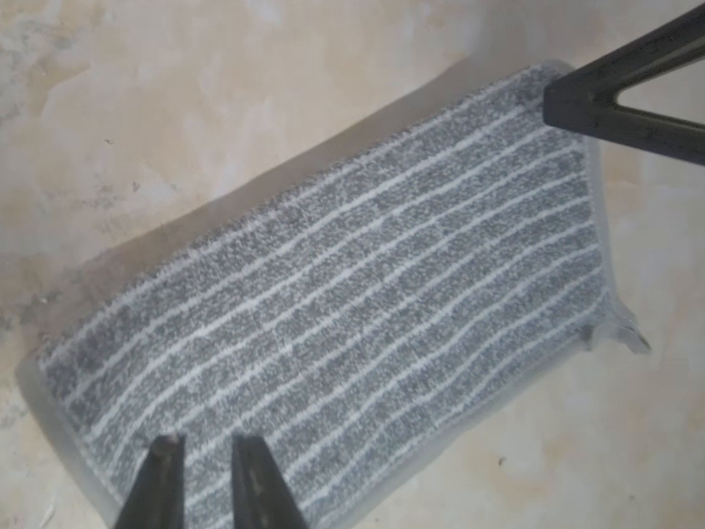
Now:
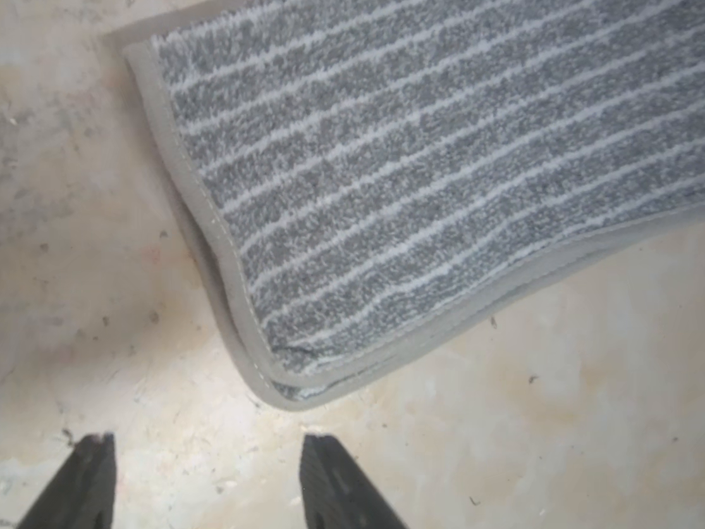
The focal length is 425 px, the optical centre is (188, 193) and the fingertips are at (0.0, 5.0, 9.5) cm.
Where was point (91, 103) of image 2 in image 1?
[108, 276]
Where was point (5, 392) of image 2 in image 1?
out of view
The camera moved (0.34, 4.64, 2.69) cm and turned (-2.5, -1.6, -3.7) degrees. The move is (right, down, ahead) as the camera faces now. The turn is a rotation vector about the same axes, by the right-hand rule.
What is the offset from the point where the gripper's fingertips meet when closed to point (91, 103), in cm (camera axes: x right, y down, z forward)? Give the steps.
In image 1: (108, 276)
Lens distortion: small, but non-square pixels can throw off triangulation
Depth ≈ 13.2 cm
Right of the camera ≈ -3.0 cm
Down from the camera ≈ -2.6 cm
Offset = (right, down, depth) − fingertips = (-3.0, -2.6, 13.2) − (0.0, 5.0, 9.5) = (-3.0, -7.6, 3.7) cm
Would closing now pinch that exact spot? no
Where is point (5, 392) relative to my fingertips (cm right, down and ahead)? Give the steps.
In image 1: out of view, so can't triangulate
Depth ≈ 12.8 cm
Right of the camera ≈ -5.5 cm
Down from the camera ≈ 5.6 cm
Offset = (right, down, depth) − fingertips = (-5.5, 5.6, 12.8) − (0.0, 5.0, 9.5) = (-5.5, 0.6, 3.3) cm
Would closing now pinch that exact spot? no
